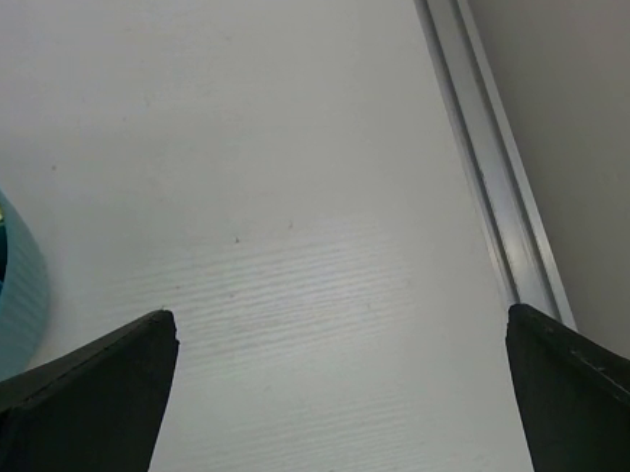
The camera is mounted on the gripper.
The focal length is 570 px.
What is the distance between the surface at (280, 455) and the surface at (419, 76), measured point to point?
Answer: 30.2 cm
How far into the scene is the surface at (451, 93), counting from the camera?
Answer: The surface at (451, 93) sits about 47.5 cm away.
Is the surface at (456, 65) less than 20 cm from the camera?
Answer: no
